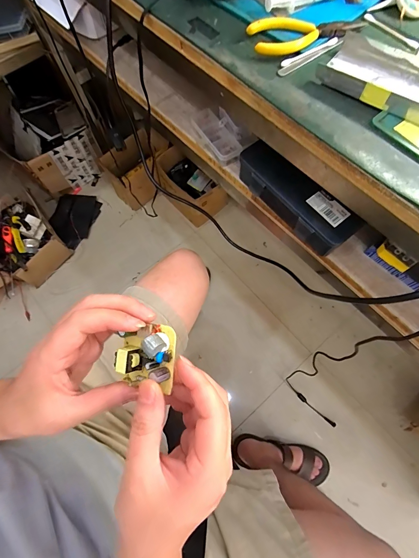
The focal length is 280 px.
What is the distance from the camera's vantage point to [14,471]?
0.258 metres

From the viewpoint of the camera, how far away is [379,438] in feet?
2.834

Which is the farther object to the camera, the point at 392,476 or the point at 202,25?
the point at 392,476

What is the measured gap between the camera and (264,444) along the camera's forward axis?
2.557ft

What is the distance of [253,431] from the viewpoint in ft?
2.831

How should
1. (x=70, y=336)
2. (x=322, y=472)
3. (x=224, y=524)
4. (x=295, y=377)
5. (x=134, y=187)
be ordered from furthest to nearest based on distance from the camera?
(x=134, y=187)
(x=295, y=377)
(x=322, y=472)
(x=224, y=524)
(x=70, y=336)

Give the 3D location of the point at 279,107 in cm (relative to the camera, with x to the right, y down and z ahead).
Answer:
(6.9, -16.8, 27.8)

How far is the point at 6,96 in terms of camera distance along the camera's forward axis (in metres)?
1.067

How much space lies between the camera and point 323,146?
10.59 inches

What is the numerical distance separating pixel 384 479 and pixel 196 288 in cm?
85.4

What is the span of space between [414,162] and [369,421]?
887mm

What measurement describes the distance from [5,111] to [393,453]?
1.803 m

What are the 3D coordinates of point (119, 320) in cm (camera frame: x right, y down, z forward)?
(-6.5, 3.0, 20.6)

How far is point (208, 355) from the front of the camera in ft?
3.109

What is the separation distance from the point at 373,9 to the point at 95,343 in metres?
0.470

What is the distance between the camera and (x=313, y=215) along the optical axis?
363 mm

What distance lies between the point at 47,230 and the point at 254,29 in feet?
3.082

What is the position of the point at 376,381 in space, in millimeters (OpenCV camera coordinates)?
(525, 322, 892)

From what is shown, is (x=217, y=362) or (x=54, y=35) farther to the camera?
(x=217, y=362)

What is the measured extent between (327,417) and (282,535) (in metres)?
0.571

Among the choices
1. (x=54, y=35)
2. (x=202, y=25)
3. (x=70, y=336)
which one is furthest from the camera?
(x=54, y=35)

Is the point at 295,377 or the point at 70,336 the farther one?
the point at 295,377

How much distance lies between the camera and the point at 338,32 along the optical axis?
0.999 ft
